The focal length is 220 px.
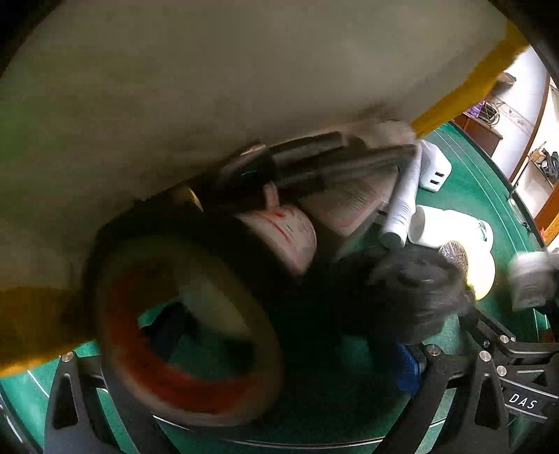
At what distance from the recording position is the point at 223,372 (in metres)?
0.10

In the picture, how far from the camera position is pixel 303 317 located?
0.401 feet

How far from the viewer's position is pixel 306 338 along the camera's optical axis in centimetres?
11.5

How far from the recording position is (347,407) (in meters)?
0.09

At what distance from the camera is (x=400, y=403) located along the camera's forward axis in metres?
0.09

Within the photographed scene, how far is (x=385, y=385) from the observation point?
0.09m

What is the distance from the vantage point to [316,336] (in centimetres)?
11.5

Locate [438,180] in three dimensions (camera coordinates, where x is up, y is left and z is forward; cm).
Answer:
(6.0, -16.1, 16.1)

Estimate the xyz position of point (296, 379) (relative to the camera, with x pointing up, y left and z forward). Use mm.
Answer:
(-77, -11, 101)

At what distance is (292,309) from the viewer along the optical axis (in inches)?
4.93

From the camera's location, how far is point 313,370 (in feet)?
0.34

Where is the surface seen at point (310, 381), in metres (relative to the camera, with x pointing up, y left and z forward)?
(-0.078, -0.019, 0.100)
